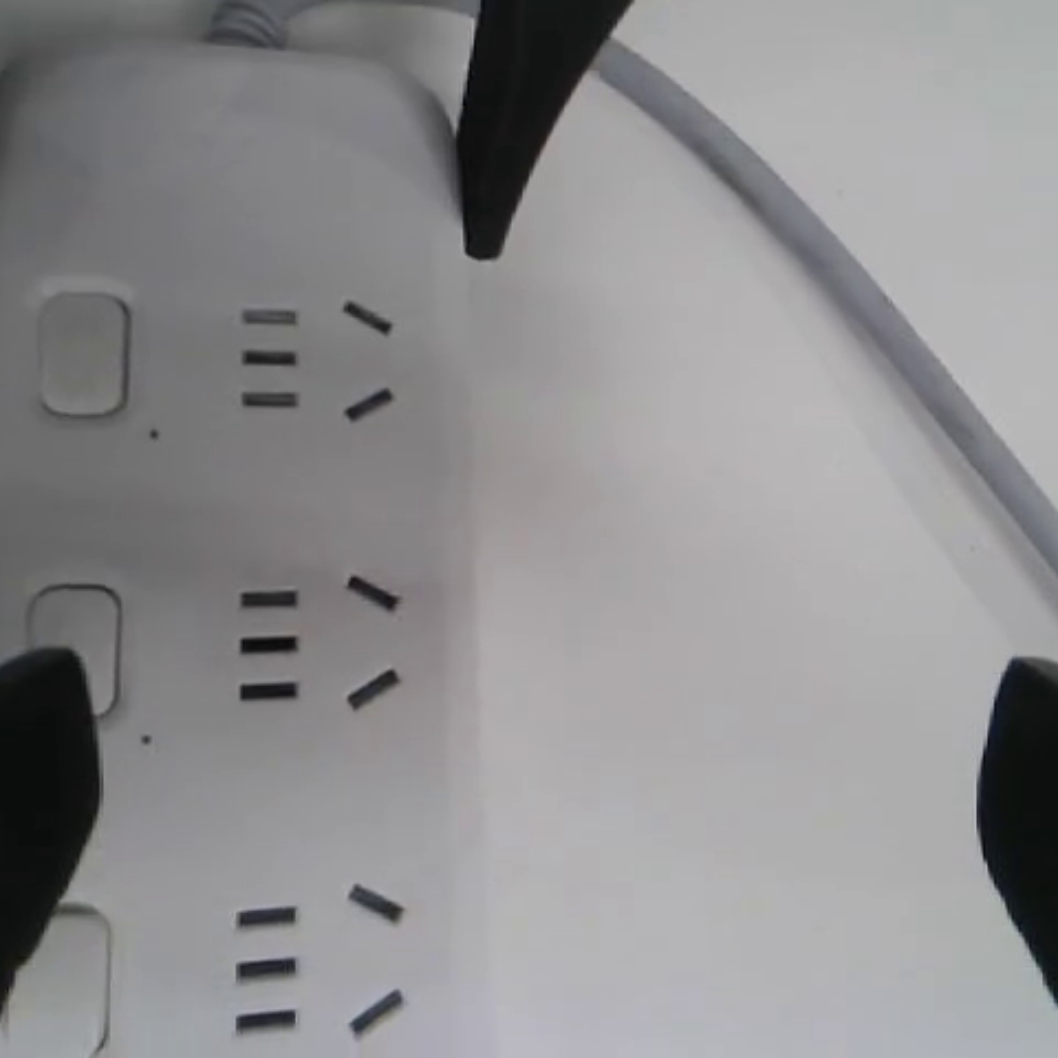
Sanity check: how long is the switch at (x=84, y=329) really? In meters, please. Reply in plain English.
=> A ruler laid along the switch at (x=84, y=329) would read about 0.018m.
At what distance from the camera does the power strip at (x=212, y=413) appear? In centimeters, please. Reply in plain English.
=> From the lens, the power strip at (x=212, y=413) is about 15.9cm away.
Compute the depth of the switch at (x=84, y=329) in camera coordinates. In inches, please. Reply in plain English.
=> The distance from the camera to the switch at (x=84, y=329) is 6.2in.
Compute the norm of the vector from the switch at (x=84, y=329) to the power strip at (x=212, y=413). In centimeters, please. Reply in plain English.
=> The Euclidean distance from the switch at (x=84, y=329) to the power strip at (x=212, y=413) measures 2.2cm.
